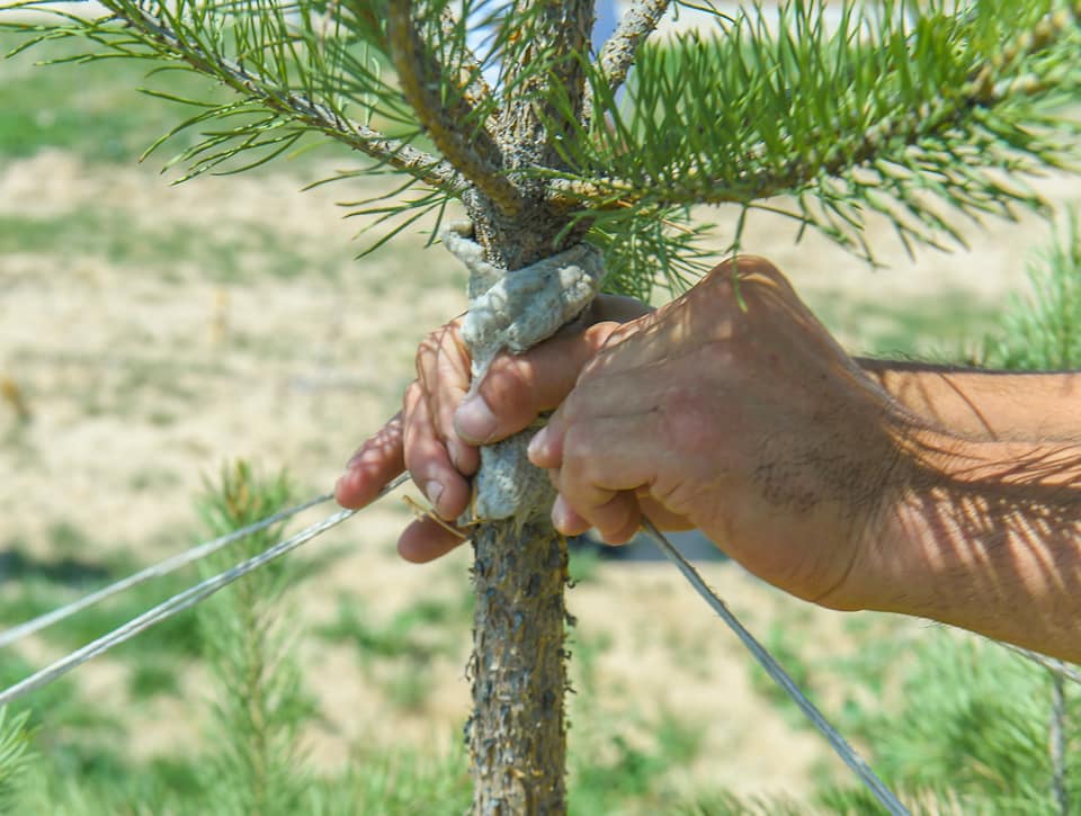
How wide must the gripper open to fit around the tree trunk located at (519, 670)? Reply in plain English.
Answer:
The tree trunk located at (519, 670) is approximately 3.2 centimetres in width.
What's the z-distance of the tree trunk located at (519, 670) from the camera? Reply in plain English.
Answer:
The range from the camera to the tree trunk located at (519, 670) is 55.2 centimetres.
